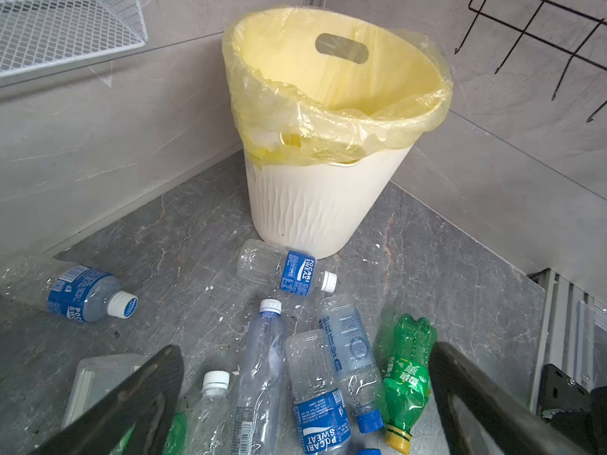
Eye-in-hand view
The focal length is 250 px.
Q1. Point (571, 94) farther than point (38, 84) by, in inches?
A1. About 3.2 inches.

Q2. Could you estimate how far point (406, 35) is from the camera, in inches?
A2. About 14.1 inches.

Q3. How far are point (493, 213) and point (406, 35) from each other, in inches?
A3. About 16.9 inches.

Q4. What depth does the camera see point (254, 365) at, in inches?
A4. About 13.2 inches.

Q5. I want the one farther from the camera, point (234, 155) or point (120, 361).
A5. Point (234, 155).

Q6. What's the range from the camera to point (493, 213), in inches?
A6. About 22.8 inches.

